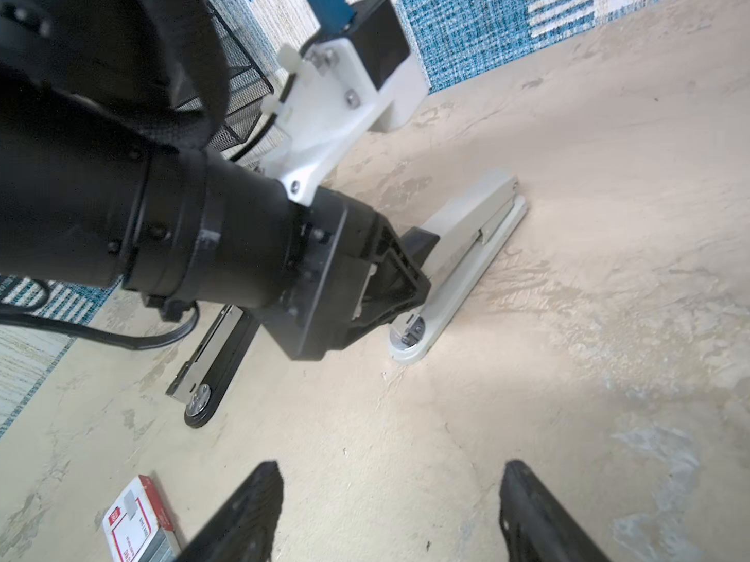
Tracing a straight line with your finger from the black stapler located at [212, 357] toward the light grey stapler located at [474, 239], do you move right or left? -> Right.
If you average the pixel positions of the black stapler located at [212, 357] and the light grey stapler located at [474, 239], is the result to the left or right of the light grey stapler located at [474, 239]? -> Left.
